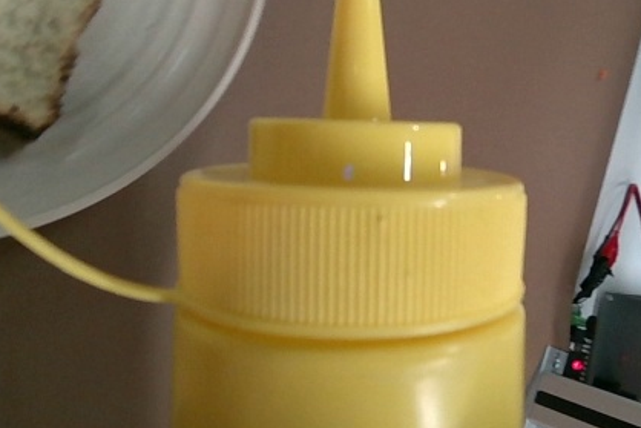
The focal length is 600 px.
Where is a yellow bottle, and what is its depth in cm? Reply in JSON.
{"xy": [347, 418], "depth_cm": 7.8}
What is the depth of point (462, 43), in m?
0.334
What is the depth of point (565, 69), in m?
0.432
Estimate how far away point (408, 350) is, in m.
0.079
